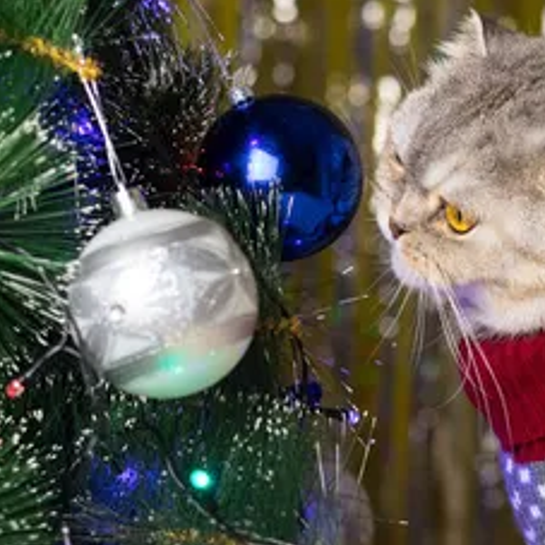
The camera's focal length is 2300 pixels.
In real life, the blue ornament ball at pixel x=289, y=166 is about 6.4 cm long.
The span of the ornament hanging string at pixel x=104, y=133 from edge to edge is 0.3 cm.
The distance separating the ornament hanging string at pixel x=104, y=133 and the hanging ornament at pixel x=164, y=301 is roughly 7.4 cm.
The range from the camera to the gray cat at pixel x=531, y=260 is 92.2 cm.
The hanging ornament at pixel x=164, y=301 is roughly 7.0 cm across.
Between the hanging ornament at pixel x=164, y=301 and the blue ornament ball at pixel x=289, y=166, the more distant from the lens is the blue ornament ball.
